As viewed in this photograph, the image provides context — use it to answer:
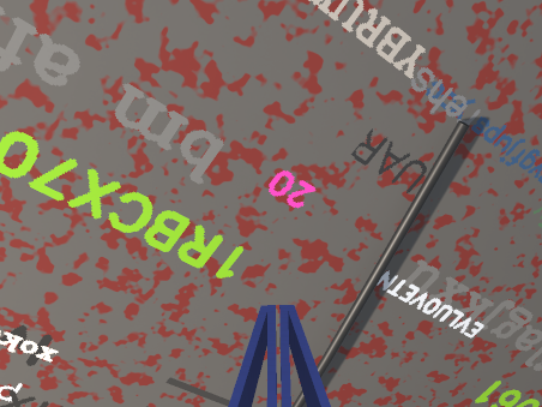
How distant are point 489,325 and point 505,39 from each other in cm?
11.6

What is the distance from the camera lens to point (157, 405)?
0.224 meters

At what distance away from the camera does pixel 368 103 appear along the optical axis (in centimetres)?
17.3

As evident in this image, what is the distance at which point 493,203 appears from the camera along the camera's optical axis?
7.76 inches

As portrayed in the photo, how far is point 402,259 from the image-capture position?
0.204 m

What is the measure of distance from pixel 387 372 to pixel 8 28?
18.4cm

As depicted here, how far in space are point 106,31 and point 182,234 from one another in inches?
2.68

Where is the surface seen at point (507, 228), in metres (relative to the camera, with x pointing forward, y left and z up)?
(0.203, -0.086, -0.009)

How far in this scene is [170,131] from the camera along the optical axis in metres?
0.169

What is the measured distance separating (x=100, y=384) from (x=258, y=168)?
0.106 m

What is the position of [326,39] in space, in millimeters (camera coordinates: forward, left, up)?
(161, -16, 47)

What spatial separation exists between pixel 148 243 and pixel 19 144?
0.049 m

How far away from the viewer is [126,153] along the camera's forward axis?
17.1 centimetres

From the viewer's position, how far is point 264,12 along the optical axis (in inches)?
6.13

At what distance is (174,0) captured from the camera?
0.151 meters

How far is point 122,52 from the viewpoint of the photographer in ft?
0.512

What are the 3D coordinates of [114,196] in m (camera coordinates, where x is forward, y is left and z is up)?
(0.177, 0.049, 0.002)

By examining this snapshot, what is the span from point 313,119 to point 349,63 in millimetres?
20
